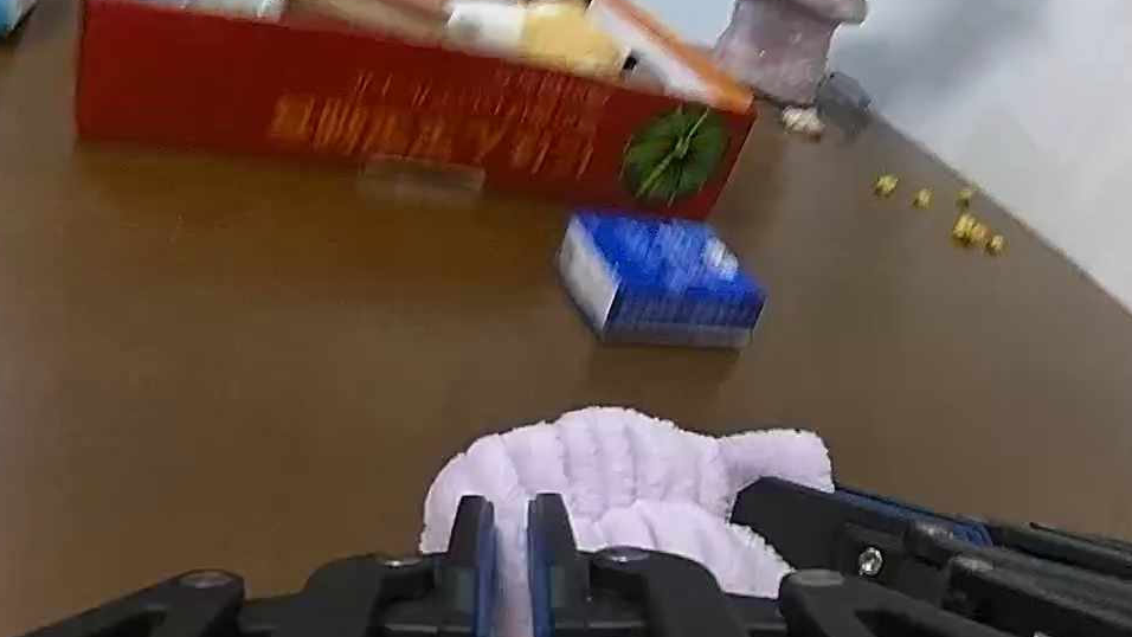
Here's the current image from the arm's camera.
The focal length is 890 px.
Carrying the red cardboard box at column 296, row 83 to the blue tissue pack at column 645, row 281 means a horizontal move to the right in the frame.
Measured against the lilac fluffy towel at column 645, row 483, the red cardboard box at column 296, row 83 falls to the left in the image.
Looking at the image, the lilac fluffy towel at column 645, row 483 is positioned relative to the blue tissue pack in this vertical direction: down.
